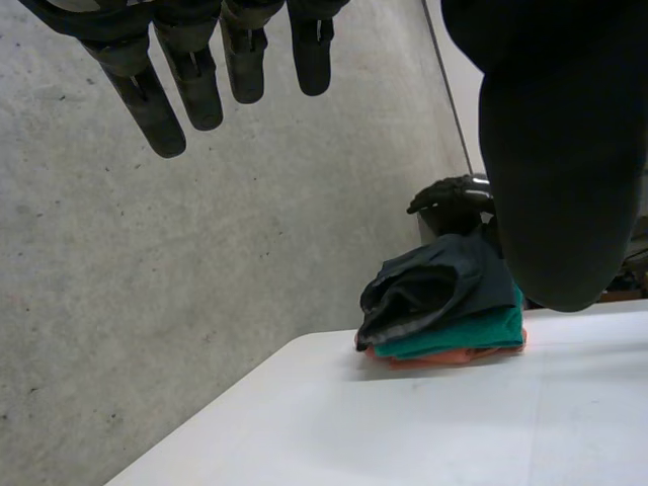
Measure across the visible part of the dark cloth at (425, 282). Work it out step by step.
Actual size: about 11.2 cm
Opposite edges: (416, 249), (438, 326)
Size in the image = sqrt((438 - 416)^2 + (326 - 249)^2) = 80 px
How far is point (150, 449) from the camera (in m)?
0.62
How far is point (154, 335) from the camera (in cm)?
66.5
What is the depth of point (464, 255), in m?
0.53
